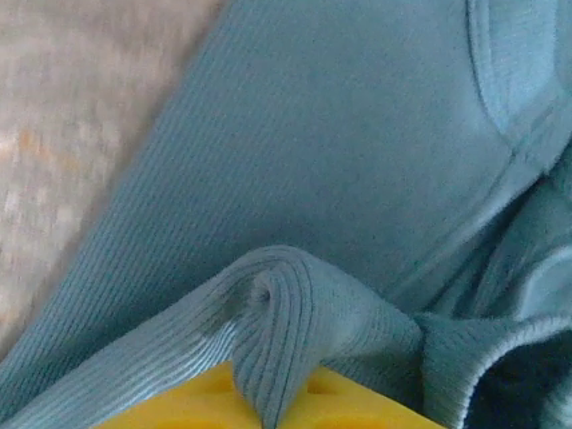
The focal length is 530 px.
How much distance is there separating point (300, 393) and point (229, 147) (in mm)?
69

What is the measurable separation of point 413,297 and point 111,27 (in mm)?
117

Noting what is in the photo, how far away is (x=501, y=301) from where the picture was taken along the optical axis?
0.555 feet

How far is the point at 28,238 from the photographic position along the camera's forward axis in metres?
0.128

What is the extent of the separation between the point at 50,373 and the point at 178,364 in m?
0.048

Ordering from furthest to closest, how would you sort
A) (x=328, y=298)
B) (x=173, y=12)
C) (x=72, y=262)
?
1. (x=72, y=262)
2. (x=173, y=12)
3. (x=328, y=298)

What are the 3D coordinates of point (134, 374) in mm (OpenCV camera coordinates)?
(-36, 38, 123)

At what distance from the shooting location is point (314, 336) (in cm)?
8.3

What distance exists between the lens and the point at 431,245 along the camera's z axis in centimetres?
16.2

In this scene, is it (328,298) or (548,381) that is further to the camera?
(548,381)

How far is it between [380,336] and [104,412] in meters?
0.071

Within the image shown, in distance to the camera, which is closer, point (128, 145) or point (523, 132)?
point (128, 145)

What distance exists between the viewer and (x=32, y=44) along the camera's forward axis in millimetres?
108

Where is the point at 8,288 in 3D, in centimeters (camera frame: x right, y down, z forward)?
(-7.2, 1.9, 13.3)

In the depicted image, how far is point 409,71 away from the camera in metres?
0.135

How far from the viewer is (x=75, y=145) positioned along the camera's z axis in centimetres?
12.1

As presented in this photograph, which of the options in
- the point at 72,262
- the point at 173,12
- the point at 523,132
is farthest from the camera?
the point at 523,132

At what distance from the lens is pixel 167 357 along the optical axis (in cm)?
11.9

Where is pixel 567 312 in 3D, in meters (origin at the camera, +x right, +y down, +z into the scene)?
(0.096, 0.033, 0.184)

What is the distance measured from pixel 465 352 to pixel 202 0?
9.2 cm

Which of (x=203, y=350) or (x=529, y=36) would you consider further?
(x=529, y=36)

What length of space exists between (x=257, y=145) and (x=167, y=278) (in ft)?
0.140

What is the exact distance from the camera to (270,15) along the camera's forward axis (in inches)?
4.67
